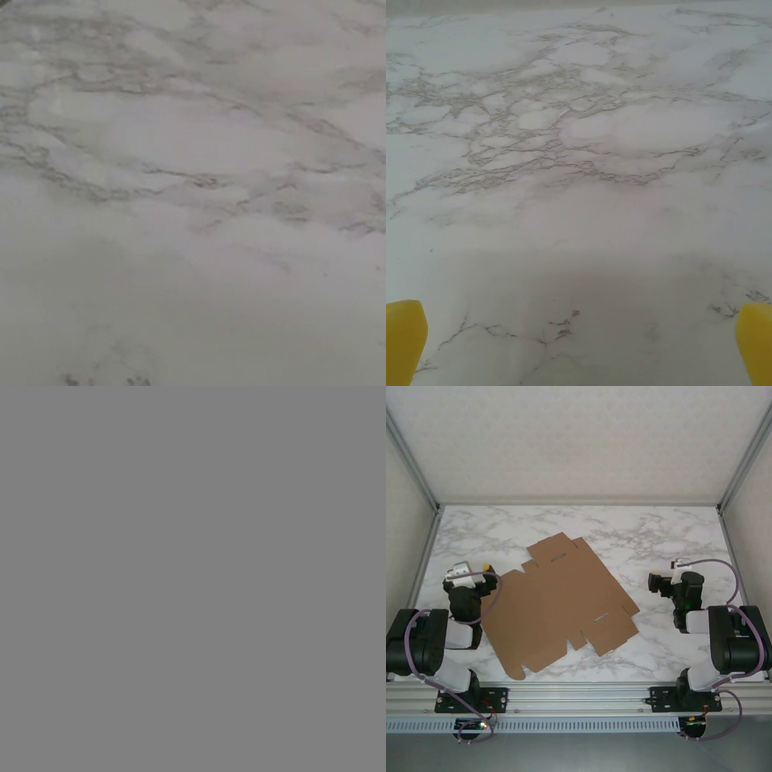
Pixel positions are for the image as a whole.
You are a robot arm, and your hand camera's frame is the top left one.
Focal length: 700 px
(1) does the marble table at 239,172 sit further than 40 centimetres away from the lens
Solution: No.
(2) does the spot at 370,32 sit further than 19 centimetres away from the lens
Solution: Yes.
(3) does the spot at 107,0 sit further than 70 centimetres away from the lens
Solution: No.
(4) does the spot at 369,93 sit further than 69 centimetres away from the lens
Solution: No.
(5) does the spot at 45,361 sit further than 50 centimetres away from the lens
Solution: No.
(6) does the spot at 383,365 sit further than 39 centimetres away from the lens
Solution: No.
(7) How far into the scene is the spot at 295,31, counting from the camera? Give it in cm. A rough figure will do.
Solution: 40
